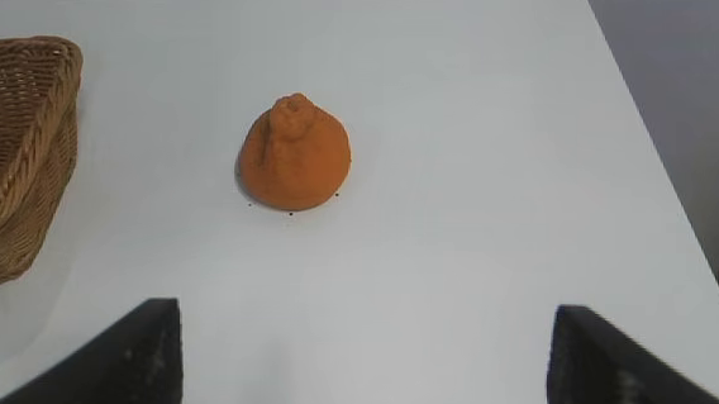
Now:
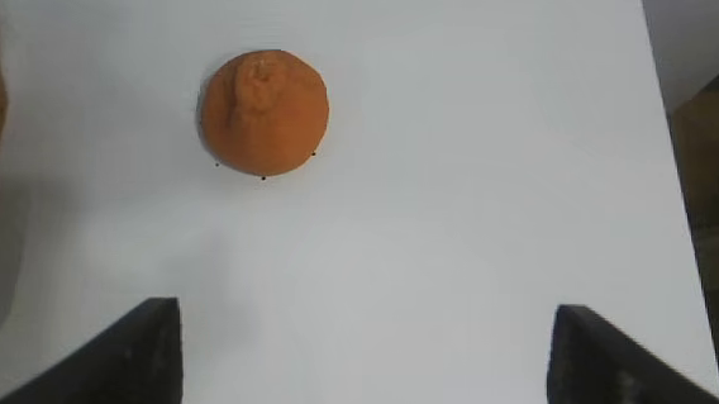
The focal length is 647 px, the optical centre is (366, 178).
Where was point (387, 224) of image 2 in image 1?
[407, 247]
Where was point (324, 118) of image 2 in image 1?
[346, 163]
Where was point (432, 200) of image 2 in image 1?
[448, 227]
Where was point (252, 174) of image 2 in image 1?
[281, 210]
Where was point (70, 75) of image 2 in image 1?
[130, 149]
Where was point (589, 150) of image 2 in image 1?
[594, 185]
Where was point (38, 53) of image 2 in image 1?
[106, 136]
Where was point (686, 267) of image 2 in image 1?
[708, 275]
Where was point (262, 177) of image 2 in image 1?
[290, 213]
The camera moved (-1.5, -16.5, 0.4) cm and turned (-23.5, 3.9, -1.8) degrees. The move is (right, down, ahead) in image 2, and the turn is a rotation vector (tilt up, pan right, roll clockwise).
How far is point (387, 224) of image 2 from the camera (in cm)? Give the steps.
Same point in image 1: (407, 247)
Lens distortion: small
With the camera's turn undone = (407, 247) rotated by (23.5, -3.9, 1.8) degrees = (365, -24)
Parallax in y = -24 - 224 = -248 px
Pixels from centre = -24 - 178 = -202 px
Depth = (focal length × move down - pixels from centre × move ahead) / parallax = (647 × (-16.5) - (-202) × 0.4) / (-248) = (-10675.5 - (-80.8)) / (-248) = -10594.7 / (-248) = 42.7 cm
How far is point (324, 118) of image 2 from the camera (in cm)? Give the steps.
Same point in image 1: (346, 163)
Lens distortion: small
With the camera's turn undone = (346, 163) rotated by (23.5, -3.9, 1.8) degrees = (302, -124)
Parallax in y = -124 - 118 = -242 px
Pixels from centre = -124 - 178 = -302 px
Depth = (focal length × move down - pixels from centre × move ahead) / parallax = (647 × (-16.5) - (-302) × 0.4) / (-242) = (-10675.5 - (-120.8)) / (-242) = -10554.7 / (-242) = 43.6 cm
